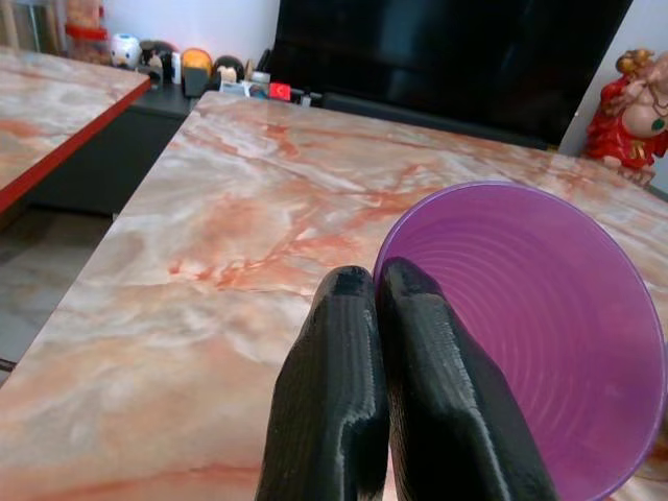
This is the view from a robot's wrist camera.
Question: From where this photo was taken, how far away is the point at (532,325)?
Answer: 13.0 cm

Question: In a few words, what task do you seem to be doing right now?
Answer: Picking up or moving a cup

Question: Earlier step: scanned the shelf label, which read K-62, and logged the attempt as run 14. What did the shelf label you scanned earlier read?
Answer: K-62

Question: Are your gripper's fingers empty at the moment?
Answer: No, they have something pinched between them.

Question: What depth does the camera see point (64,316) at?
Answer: 26.6 cm

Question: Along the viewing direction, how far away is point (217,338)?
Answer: 27.4 cm

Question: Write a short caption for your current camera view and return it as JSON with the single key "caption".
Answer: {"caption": "A gripper holds the rim of a purple cup above a marble-patterned table."}

